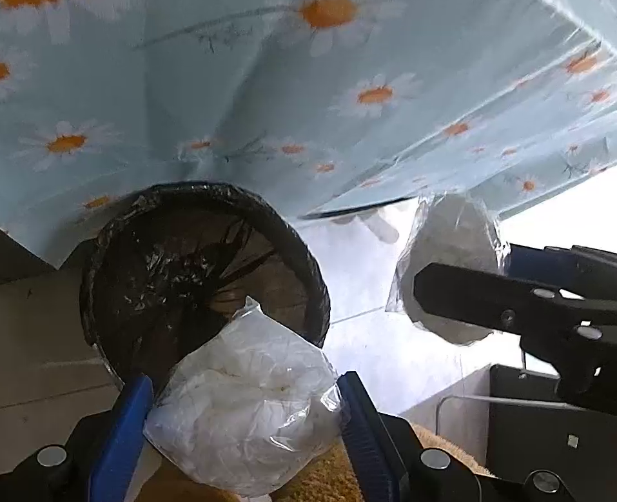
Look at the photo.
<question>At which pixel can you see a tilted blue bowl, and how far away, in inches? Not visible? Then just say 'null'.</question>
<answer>null</answer>
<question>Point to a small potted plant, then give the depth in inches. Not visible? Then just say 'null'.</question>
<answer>null</answer>
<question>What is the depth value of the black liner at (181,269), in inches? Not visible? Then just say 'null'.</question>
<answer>19.1in</answer>
